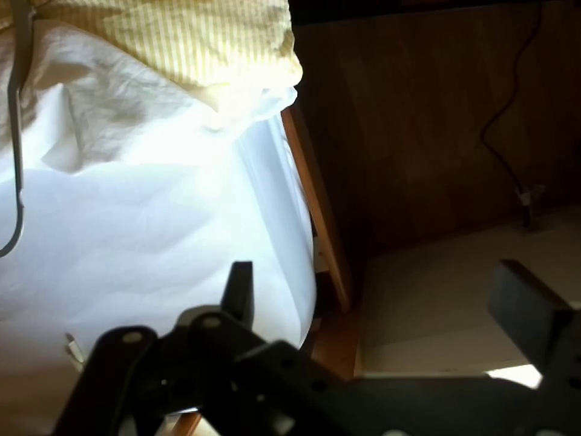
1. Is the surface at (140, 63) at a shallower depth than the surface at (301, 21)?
yes
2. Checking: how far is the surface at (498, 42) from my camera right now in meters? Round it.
~1.2 meters
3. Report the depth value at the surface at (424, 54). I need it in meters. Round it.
~1.2 meters
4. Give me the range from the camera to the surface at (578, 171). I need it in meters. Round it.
~1.2 meters
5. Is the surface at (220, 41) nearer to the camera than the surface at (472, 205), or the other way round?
the surface at (220, 41)
